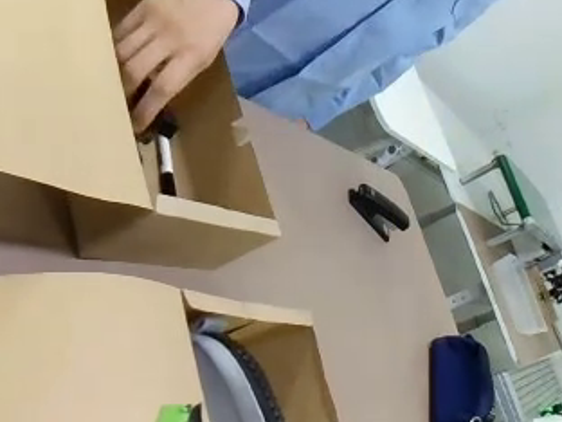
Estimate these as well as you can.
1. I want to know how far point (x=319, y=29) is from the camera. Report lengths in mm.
About 826 millimetres.
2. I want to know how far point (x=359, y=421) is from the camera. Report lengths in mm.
About 756 millimetres.
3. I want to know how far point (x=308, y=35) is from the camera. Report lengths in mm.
About 833 millimetres.
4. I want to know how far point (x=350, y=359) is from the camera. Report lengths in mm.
About 809 millimetres.
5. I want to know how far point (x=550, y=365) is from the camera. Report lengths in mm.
About 2240 millimetres.
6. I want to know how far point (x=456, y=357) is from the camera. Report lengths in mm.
About 1044 millimetres.
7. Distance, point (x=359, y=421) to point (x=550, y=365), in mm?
About 1766 millimetres.
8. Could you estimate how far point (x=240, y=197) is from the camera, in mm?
About 647 millimetres.
